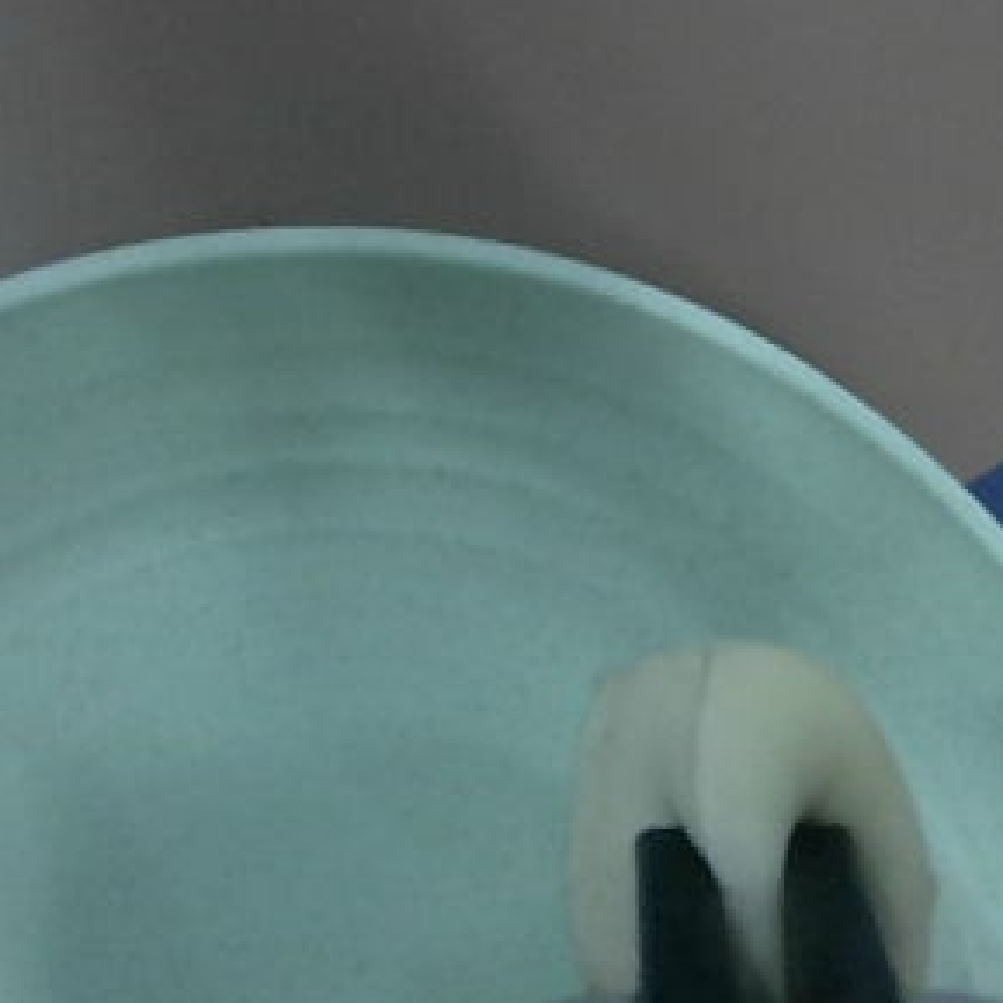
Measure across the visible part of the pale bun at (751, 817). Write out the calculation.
Real size ≈ 3.7 cm
Edges: (573, 820), (920, 816)
Size in the image = √((920 - 573)² + (820 - 816)²) = 347 px
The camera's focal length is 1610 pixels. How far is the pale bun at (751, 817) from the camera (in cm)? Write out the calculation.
Depth = focal length · real size / size in the image = 1610 · 3.7 / 347 = 17.2 cm
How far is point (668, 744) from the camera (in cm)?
16.2
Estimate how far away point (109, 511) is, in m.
0.19
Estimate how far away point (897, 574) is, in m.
0.20
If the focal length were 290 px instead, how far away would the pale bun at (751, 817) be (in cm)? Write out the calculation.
Depth = focal length · real size / size in the image = 290 · 3.7 / 347 = 3.1 cm
